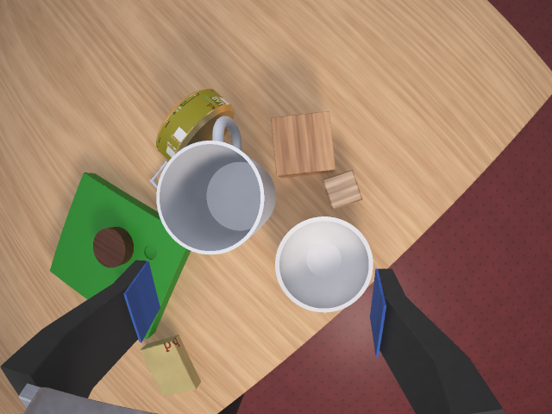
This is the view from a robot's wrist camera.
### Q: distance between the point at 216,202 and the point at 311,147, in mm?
130 mm.

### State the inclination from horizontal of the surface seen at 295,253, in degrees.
41°.

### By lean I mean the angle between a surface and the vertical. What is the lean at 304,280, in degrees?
51°.

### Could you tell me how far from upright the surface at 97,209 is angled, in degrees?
90°.

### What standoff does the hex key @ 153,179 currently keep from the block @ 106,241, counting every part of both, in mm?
23 mm.

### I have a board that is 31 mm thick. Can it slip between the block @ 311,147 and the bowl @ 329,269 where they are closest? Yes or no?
Yes.

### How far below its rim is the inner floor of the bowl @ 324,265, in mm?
34 mm.

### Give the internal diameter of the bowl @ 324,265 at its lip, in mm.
90 mm.

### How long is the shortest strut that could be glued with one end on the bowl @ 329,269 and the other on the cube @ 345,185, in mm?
7 mm.

